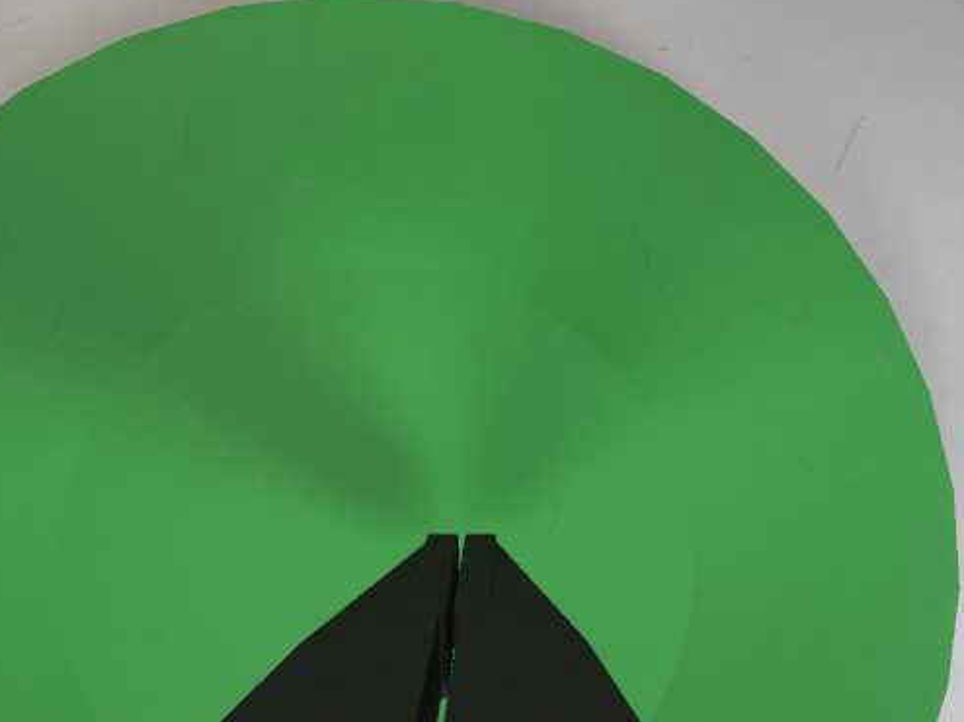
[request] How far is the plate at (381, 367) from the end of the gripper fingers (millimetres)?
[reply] 42 millimetres
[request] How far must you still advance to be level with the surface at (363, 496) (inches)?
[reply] 0.5 inches
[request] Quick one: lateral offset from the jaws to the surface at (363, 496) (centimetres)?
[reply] Left by 2.1 centimetres
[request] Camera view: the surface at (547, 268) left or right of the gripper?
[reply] Right
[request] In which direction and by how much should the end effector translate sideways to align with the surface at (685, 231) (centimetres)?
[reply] Right by 4.2 centimetres
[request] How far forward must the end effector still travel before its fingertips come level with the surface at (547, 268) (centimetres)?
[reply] 1.1 centimetres
